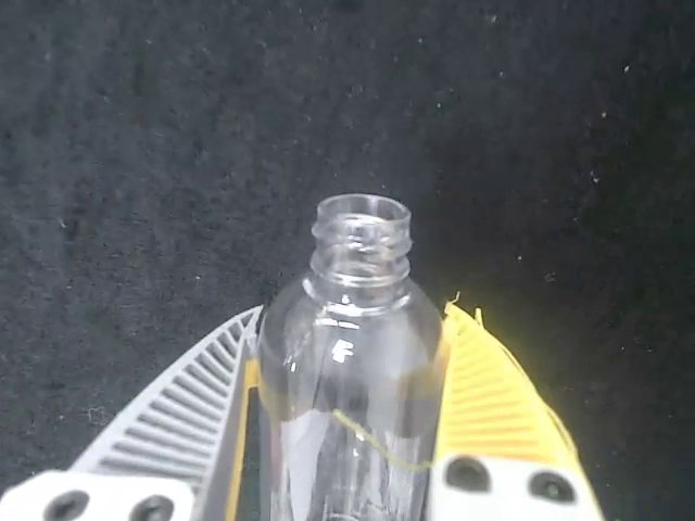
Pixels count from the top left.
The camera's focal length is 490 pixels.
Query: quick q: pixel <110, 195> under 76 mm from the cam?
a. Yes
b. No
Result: b. No
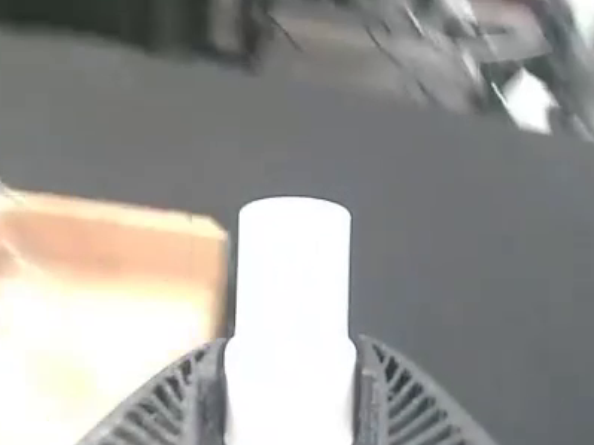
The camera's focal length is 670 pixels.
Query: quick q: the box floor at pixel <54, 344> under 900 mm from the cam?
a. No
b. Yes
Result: b. Yes
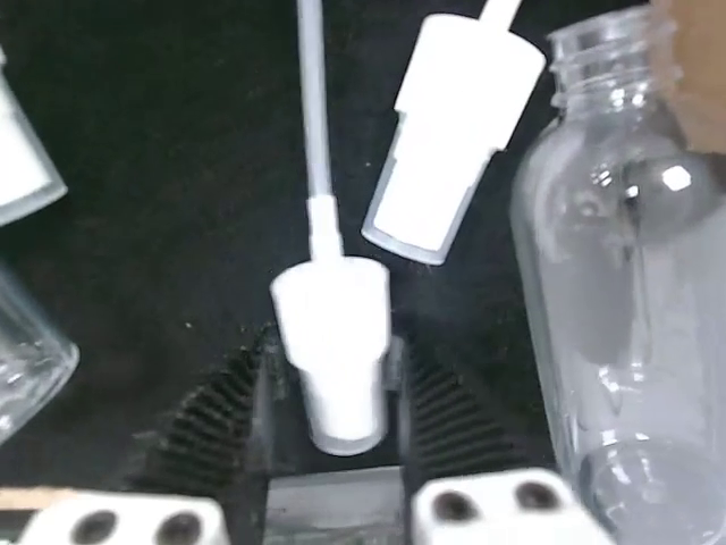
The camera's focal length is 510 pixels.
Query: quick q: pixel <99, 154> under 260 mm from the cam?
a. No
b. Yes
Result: b. Yes
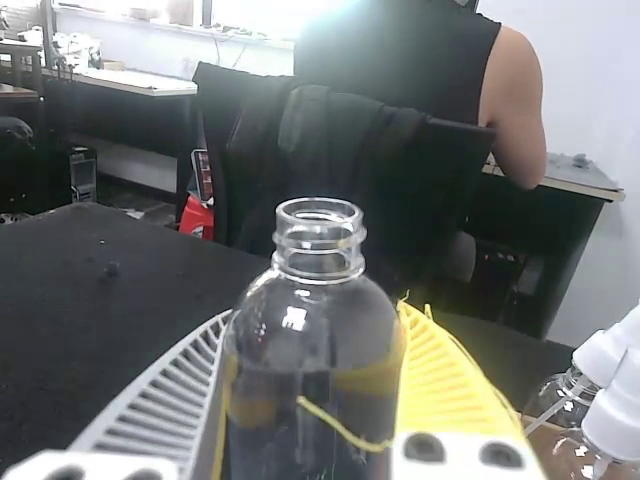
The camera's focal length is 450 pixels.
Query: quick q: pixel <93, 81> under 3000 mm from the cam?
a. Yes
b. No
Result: a. Yes
